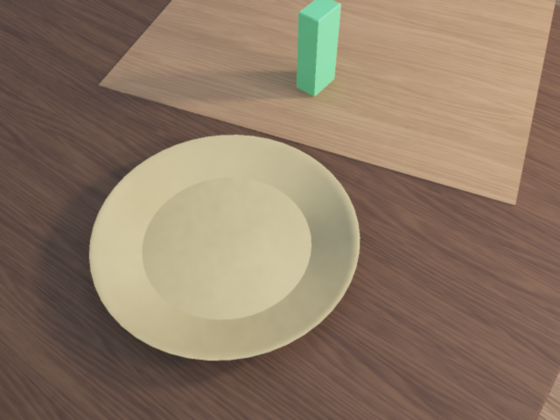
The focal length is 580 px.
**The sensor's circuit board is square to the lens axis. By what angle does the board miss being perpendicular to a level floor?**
Approx. 54 degrees.

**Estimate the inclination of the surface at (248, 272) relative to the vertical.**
Approx. 90 degrees.

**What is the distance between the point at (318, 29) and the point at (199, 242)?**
Approx. 7.0 inches.

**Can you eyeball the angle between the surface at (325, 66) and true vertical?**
Approx. 0 degrees.

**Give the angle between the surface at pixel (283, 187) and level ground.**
Approx. 21 degrees.

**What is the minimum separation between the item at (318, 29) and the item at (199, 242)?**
Approx. 2.7 inches.

